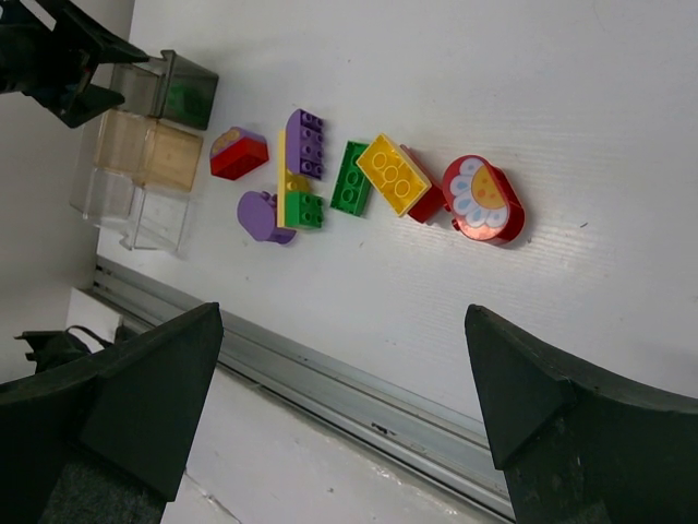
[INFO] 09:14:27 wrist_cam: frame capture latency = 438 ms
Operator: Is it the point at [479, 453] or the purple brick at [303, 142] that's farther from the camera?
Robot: the purple brick at [303, 142]
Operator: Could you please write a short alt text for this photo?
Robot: Colourful toy bricks lie on a white tabletop near a row of see-through bins, with dark gripper fingers in the foreground.
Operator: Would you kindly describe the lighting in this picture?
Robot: The lighting is soft and somewhat dim, with faint shadows beside the objects.
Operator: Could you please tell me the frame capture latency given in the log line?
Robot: 438 ms
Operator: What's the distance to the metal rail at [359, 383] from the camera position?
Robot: around 38.6 centimeters
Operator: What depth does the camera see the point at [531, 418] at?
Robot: around 9.2 centimeters
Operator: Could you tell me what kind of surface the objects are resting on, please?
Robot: They are resting on a flat, white surface with a few small marks on it.
